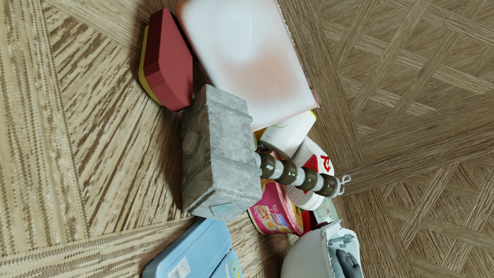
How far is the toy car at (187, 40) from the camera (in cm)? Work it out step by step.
Edges: (175, 15), (196, 61)
Actual span ~ 10.0 cm
Apparent span = sqrt((196 - 175)**2 + (61 - 15)**2) = 51 px
Focal length ~ 350 px
Distance from the camera = focal length * actual span / apparent span = 350 * 10.0 / 51 = 68.6 cm
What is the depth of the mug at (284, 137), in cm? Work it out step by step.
Edges: (310, 110), (280, 156)
Actual span ~ 11.8 cm
Apparent span = sqrt((310 - 280)**2 + (156 - 110)**2) = 55 px
Distance from the camera = focal length * actual span / apparent span = 350 * 11.8 / 55 = 75.1 cm
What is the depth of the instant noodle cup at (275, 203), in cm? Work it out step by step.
Edges: (270, 179), (270, 234)
Actual span ~ 11.5 cm
Apparent span = 234 - 179 = 55 px
Distance from the camera = focal length * actual span / apparent span = 350 * 11.5 / 55 = 73.2 cm
